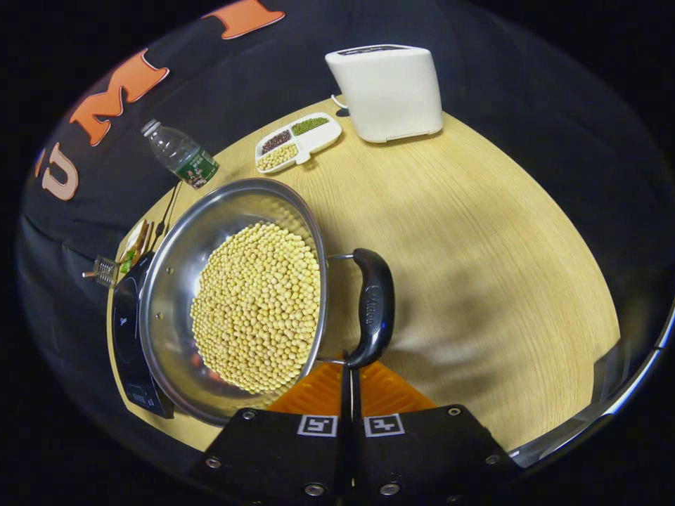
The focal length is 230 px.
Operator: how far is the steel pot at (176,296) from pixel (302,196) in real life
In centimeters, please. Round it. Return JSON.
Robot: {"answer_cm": 20}
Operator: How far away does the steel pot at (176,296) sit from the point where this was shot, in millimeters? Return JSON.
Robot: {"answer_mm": 228}
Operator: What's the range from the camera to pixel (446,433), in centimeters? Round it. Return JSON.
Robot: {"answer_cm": 4}
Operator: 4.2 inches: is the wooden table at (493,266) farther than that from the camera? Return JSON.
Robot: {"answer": true}
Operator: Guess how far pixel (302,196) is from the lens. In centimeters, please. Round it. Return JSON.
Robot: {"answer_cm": 25}
